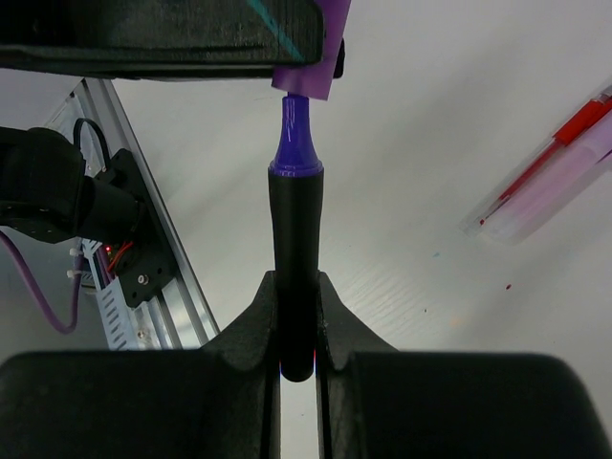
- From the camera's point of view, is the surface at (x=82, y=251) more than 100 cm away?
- No.
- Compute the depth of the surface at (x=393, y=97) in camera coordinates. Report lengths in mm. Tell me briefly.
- Relative to the camera, the surface at (x=393, y=97) sits at a depth of 309 mm.
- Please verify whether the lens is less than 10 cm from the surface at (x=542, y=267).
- No.
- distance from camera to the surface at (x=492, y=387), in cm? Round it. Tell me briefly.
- The surface at (x=492, y=387) lies at roughly 3 cm from the camera.
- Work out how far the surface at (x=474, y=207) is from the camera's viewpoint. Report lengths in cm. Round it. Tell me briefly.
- From where the picture was taken, the surface at (x=474, y=207) is about 26 cm away.
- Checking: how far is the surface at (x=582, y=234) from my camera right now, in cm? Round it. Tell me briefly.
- Measured from the camera, the surface at (x=582, y=234) is 22 cm away.
